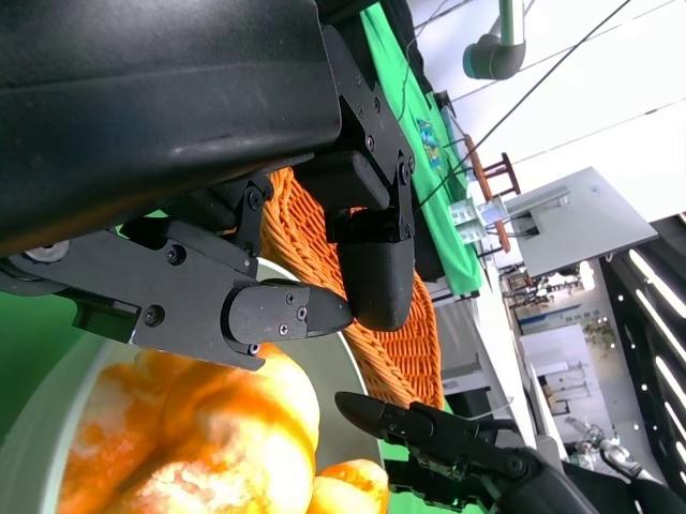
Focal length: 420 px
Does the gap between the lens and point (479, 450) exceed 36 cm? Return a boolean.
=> false
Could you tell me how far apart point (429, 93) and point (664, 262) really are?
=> It comes to 421.3 cm.
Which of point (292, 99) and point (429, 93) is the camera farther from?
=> Point (429, 93).
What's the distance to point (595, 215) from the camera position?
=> I'd estimate 134.7 cm.
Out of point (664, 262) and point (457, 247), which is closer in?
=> point (457, 247)
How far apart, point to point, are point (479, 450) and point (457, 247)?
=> Around 77.1 cm.
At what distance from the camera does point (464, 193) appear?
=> Estimated at 118.8 cm.
